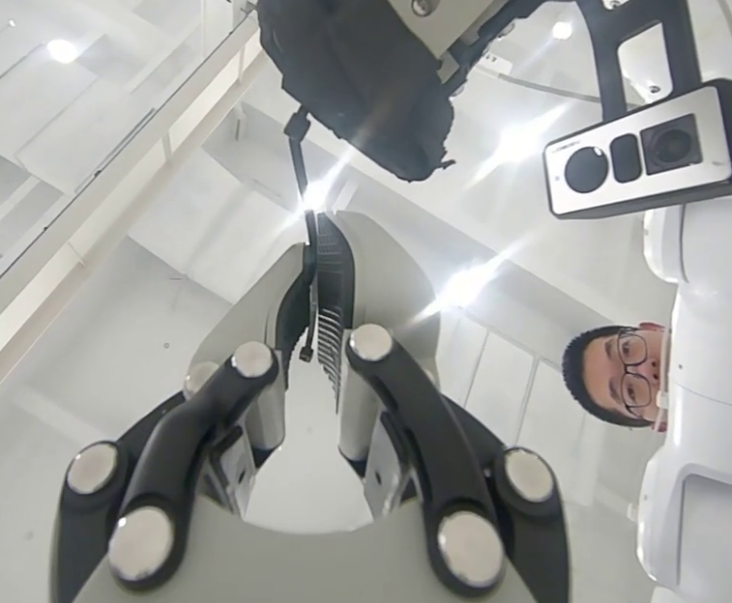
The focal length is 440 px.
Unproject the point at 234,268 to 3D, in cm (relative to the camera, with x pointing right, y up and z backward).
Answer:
(-161.6, 43.2, -505.2)

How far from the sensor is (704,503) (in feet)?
1.40

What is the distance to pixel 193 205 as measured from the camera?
4883 mm

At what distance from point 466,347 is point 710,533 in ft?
17.97

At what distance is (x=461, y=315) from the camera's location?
5906mm

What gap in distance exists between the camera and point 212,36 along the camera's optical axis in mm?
4456

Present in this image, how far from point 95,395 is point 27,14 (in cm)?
396.0

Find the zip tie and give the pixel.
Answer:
[310, 221]

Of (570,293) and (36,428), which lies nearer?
(36,428)

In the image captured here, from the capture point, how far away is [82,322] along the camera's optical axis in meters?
4.27

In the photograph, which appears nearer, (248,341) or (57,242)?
(248,341)

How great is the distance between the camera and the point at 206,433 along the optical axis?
2.98 inches

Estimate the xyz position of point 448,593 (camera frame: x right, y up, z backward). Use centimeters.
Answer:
(0.9, -3.5, -6.0)

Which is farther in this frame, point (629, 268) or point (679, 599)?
point (629, 268)

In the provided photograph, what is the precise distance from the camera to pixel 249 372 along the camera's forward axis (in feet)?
0.28

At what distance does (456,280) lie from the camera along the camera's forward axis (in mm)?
5919

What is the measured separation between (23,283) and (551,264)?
19.270ft

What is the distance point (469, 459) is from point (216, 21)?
5694 mm
